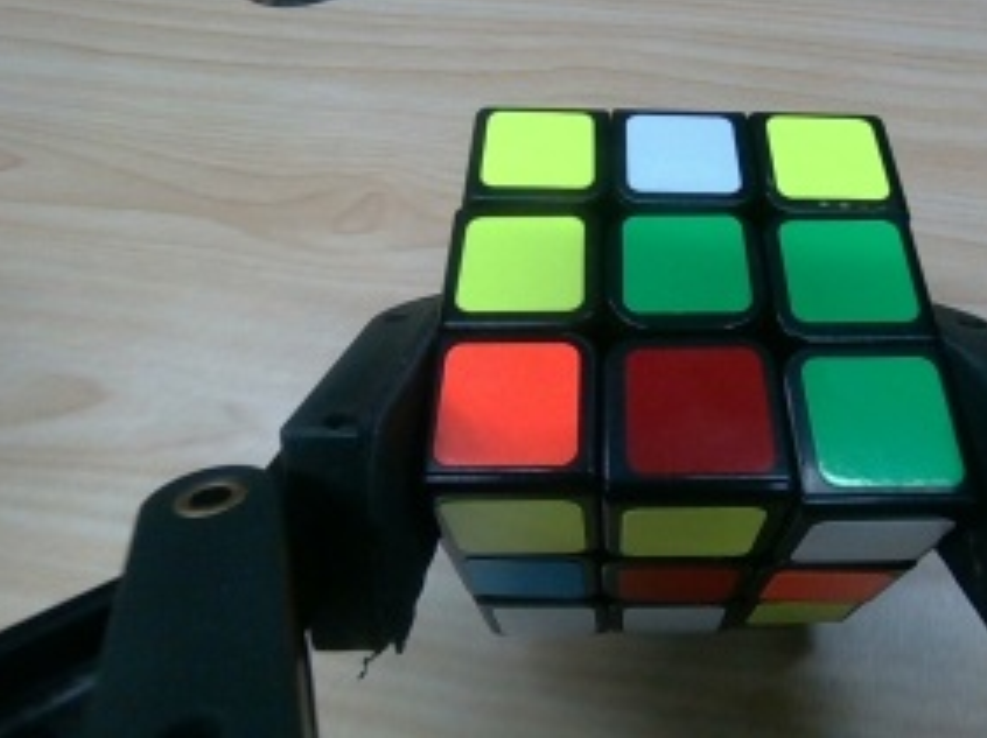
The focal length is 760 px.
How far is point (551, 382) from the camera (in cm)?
7.3
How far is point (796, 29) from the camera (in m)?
0.219
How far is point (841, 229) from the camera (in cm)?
8.3
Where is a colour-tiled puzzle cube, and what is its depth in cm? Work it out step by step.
Position in the image: (698, 463)
Edge pixels: (439, 370), (939, 370)
Apparent span = 939 − 439 = 500 px
True span ≈ 4.9 cm
Depth = focal length × true span / apparent span = 760 × 4.9 / 500 = 7.4 cm
